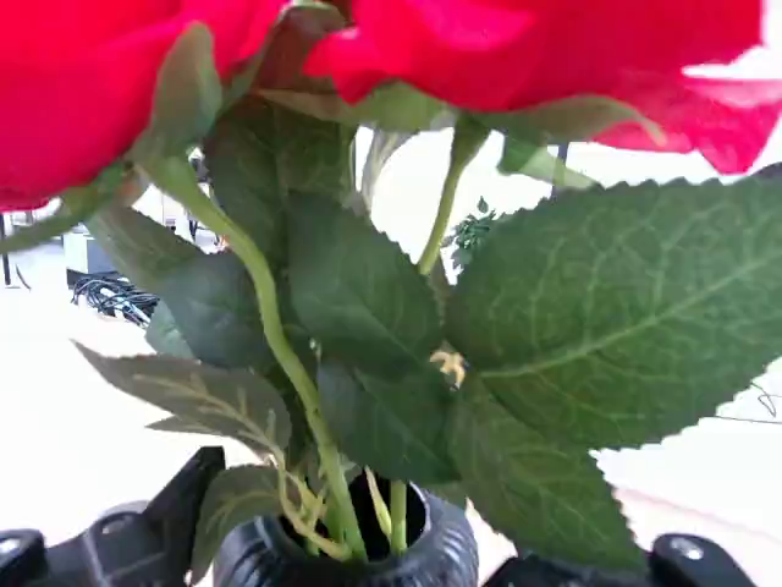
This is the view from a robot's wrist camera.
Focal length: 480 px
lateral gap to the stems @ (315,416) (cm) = 1.3 left
